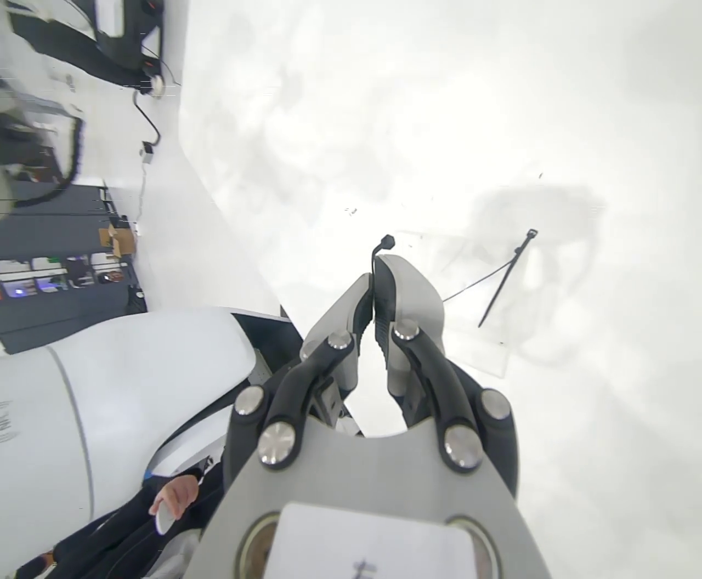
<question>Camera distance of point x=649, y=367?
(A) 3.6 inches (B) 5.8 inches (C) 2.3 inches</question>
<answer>(B)</answer>
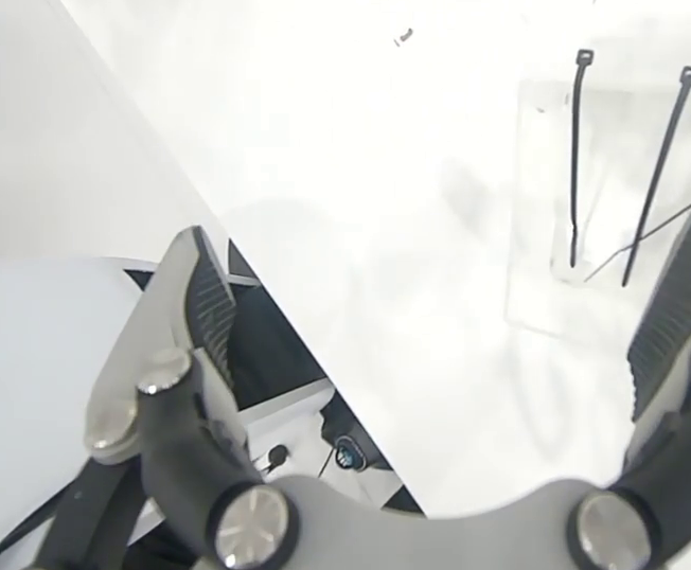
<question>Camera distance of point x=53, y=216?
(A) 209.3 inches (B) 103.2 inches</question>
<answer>(B)</answer>
